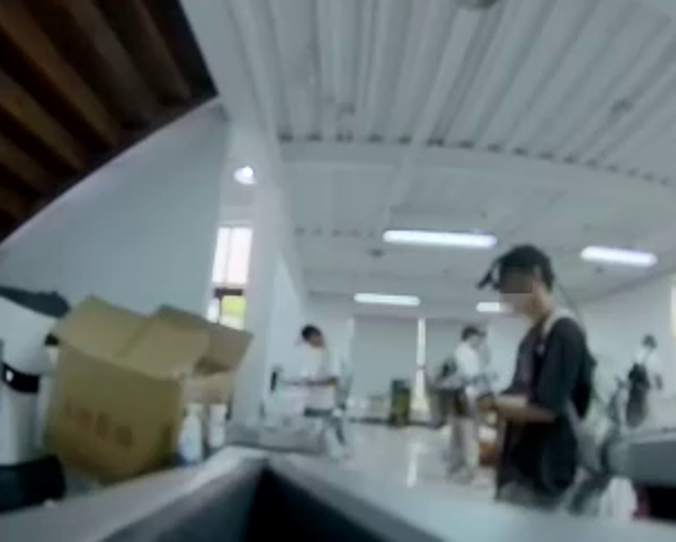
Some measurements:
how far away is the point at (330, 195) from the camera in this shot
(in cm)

345.8cm

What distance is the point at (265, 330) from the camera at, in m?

2.500m

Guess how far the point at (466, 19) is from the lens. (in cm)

141.2cm

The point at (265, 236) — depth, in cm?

271.1cm

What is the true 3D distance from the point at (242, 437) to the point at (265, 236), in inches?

68.5in

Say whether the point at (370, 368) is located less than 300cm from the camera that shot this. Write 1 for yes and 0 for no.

0

